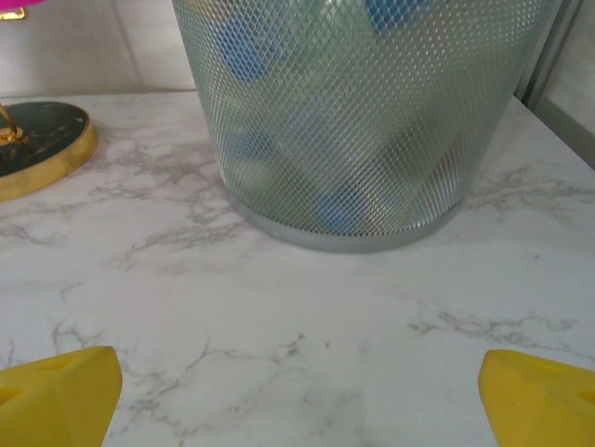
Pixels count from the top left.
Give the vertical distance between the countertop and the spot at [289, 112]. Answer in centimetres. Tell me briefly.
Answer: Its height is 10.3 cm.
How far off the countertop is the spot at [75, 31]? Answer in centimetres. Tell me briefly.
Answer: It's 7.0 cm up.
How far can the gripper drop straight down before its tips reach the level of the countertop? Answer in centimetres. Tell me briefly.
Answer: The drop is 10.0 cm.
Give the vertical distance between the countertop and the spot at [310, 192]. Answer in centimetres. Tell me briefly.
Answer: Its height is 5.1 cm.
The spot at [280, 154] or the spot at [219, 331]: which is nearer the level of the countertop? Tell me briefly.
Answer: It's the spot at [219, 331].
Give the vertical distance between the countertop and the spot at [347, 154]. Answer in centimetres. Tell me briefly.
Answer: It's 8.2 cm up.
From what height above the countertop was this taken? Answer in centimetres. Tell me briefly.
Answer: It's 19.0 cm up.
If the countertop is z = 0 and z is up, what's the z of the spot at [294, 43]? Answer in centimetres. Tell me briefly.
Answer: Its height is 13.9 cm.
